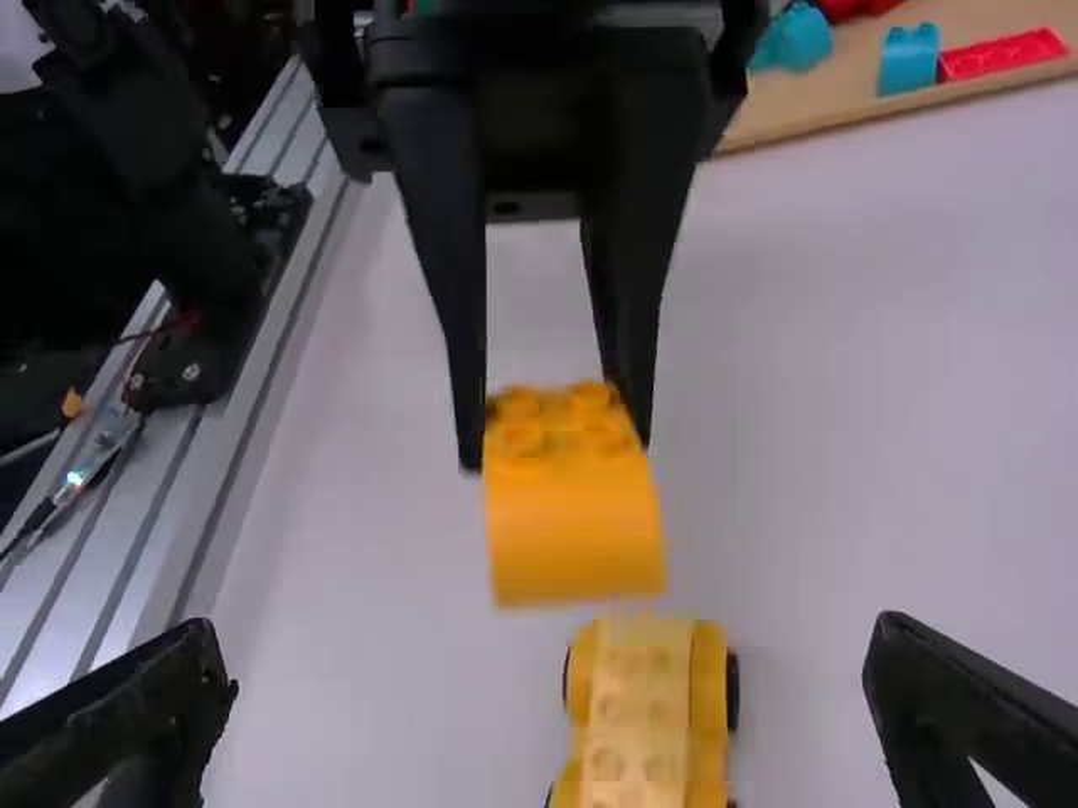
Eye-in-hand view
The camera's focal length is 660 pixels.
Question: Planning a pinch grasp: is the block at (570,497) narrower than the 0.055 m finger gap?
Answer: Yes

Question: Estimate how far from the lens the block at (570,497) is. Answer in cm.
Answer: 11.9

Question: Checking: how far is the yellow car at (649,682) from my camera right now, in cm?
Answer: 21.4

